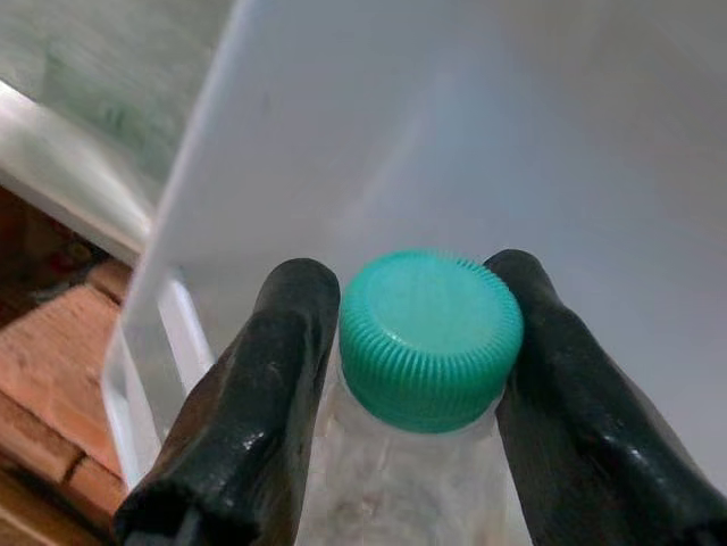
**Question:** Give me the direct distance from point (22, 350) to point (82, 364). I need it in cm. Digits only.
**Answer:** 4.3

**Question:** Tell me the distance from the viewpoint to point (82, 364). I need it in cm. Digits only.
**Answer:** 36.3

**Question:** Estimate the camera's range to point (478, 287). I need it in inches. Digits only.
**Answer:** 3.1

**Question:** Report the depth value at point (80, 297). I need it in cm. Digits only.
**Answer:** 39.8

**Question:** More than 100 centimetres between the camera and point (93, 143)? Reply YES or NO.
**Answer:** NO.

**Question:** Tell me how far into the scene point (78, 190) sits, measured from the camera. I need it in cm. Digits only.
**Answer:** 39.8

